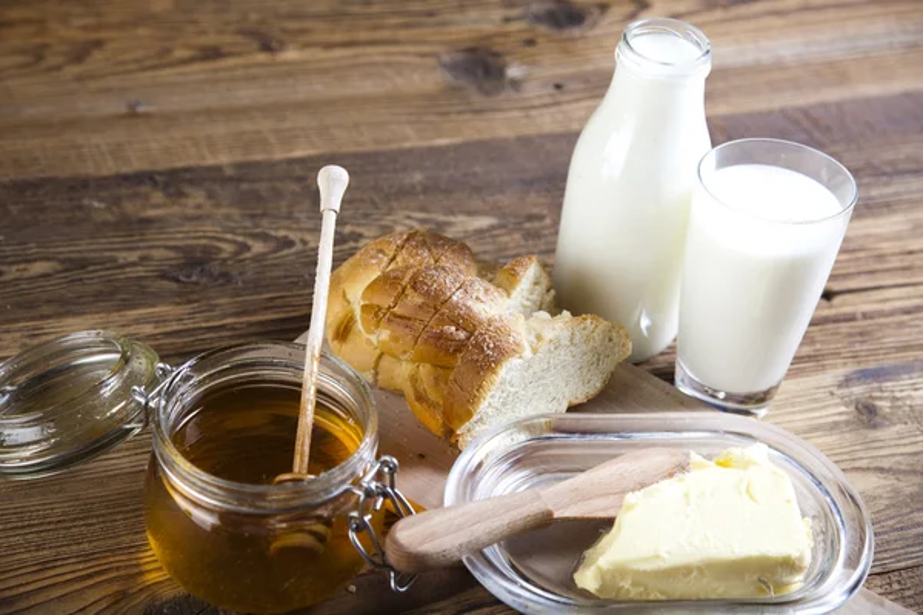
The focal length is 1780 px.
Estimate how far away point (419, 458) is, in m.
0.725
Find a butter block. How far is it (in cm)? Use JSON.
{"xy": [703, 534], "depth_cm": 64.2}
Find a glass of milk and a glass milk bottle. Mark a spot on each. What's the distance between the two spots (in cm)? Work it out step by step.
Glass of milk: at (756, 265), depth ≈ 71.6 cm
Glass milk bottle: at (637, 185), depth ≈ 74.1 cm
Gap in the image plane ≈ 5.6 cm
Depth gap = 74.1 - 71.6 = 2.5 cm
Distance = √(gap in the image plane² + depth gap²) = √(5.6² + 2.5²) = 6.1 cm
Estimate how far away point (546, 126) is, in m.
0.951
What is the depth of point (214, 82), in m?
0.964
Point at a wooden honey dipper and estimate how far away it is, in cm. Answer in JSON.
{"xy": [302, 454], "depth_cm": 65.1}
